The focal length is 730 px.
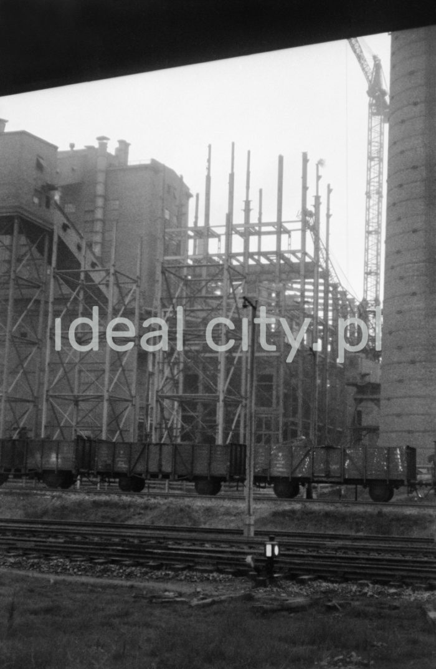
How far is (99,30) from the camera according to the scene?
407 cm

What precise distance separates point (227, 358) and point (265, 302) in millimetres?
4996

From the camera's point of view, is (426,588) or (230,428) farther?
(230,428)

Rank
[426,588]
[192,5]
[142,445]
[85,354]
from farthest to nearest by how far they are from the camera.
[85,354] > [142,445] > [426,588] > [192,5]

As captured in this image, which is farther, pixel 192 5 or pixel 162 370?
pixel 162 370

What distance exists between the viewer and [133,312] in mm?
43625

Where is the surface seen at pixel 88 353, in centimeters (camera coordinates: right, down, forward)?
(-671, 97, 3775)

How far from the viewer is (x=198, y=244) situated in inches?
1991

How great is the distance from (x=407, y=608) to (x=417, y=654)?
97.1 inches

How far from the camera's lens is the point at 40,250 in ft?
138

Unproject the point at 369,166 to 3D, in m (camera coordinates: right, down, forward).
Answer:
(16.37, -18.08, 78.88)

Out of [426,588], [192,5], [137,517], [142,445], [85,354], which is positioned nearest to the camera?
[192,5]

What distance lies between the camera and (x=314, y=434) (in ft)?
101

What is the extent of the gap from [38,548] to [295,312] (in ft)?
105

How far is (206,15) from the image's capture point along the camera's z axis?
3.94 m

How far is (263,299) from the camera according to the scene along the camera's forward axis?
4381cm

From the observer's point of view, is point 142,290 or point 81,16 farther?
point 142,290

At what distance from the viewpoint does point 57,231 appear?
38.9 m

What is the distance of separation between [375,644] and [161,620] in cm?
262

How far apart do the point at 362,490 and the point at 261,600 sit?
2451 cm

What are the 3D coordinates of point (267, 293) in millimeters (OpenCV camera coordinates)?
(3119, -2589, 46031)

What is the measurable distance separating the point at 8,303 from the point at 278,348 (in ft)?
48.4

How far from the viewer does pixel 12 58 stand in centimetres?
426
